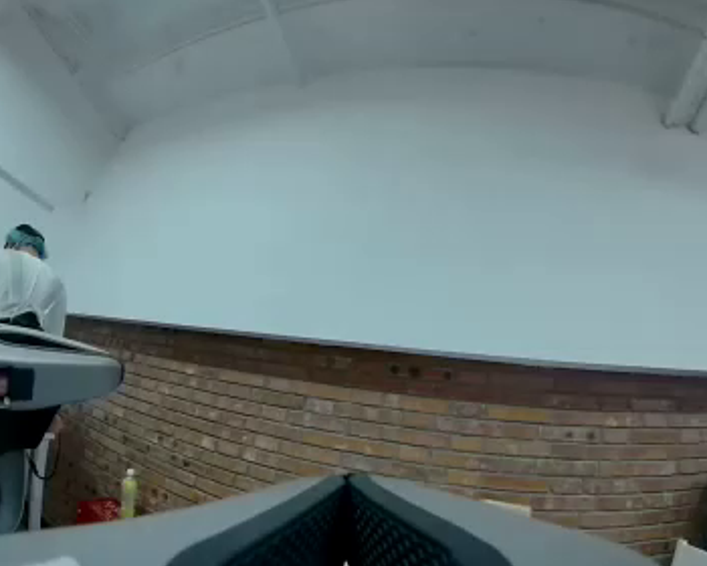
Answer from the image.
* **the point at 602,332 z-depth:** 846 mm
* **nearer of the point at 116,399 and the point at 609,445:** the point at 609,445
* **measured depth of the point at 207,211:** 1502 mm
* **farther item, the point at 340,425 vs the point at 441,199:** the point at 441,199
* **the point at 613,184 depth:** 1080 mm
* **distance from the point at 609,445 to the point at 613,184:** 1055 mm
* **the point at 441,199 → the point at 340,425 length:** 965 mm
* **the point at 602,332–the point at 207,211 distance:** 1797 mm
